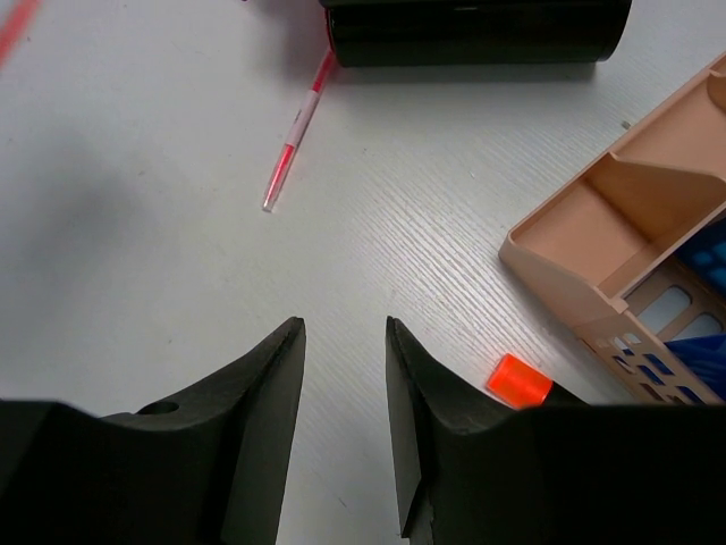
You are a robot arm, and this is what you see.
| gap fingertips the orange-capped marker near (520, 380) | 17.0 cm. |
